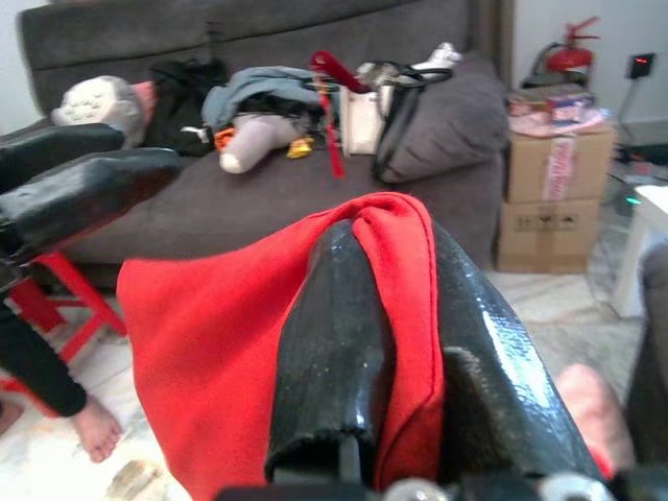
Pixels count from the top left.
[request] Tell me the distance between the camera and the spot at pixel (108,114). (Unit: cm) No need to be exact. Digits only.
[reply] 130
[request] How far does the spot at pixel (387,68) lie from the point of view of this shot, in cm? No need to be exact. Digits only.
[reply] 109
[request] Which of the spot at pixel (268,302) and the spot at pixel (502,474) is at the front, depth-wise?
[reply] spot at pixel (502,474)
[request] distance camera the spot at pixel (50,363)
(Unit: cm) No need to be exact. Digits only.
[reply] 95
[request] What's the distance from my viewpoint to the spot at pixel (554,277), in cm? No need to be exact. Digits only.
[reply] 116
[request] camera to the spot at pixel (583,321) distance pls
(Unit: cm) No need to be exact. Digits only.
[reply] 103
